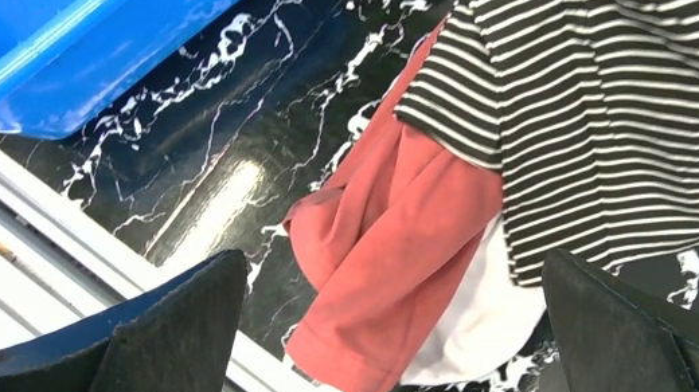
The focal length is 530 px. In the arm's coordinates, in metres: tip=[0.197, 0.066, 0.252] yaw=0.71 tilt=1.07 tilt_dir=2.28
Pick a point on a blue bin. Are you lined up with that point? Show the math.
Blue bin: at (54, 22)
Going straight down, the gripper lands at: (402, 281)
Gap right in the image ≈ -0.192 m
Gap up in the image ≈ 0.143 m
Image right, in the arm's axes = (cos(yaw), sin(yaw)) = (cos(0.71), sin(0.71)) = (0.758, 0.652)
Image up, in the arm's axes = (-sin(yaw), cos(yaw)) = (-0.652, 0.758)
Move = gap right × image right + gap up × image up = -0.192 × (0.758, 0.652) + 0.143 × (-0.652, 0.758) = (-0.239, -0.017) m
New position = tip + move = (0.197, 0.066) + (-0.239, -0.017) = (-0.042, 0.049) m
Length of the move = √((-0.239)² + (-0.017)²) = 0.240 m
Lined up (within 0.02 m)? 0.240 ≥ 0.02, so no
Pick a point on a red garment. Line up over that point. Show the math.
Red garment: at (386, 239)
Going straight down, the gripper lands at: (402, 281)
Gap right in the image ≈ -0.011 m
Gap up in the image ≈ 0.028 m
Image right, in the arm's axes = (cos(yaw), sin(yaw)) = (cos(0.71), sin(0.71)) = (0.758, 0.652)
Image up, in the arm's axes = (-sin(yaw), cos(yaw)) = (-0.652, 0.758)
Move = gap right × image right + gap up × image up = -0.011 × (0.758, 0.652) + 0.028 × (-0.652, 0.758) = (-0.027, 0.014) m
New position = tip + move = (0.197, 0.066) + (-0.027, 0.014) = (0.170, 0.080) m
Length of the move = √((-0.027)² + 0.014²) = 0.030 m
Lined up before moving (within 0.02 m)? 0.030 ≥ 0.02, so no
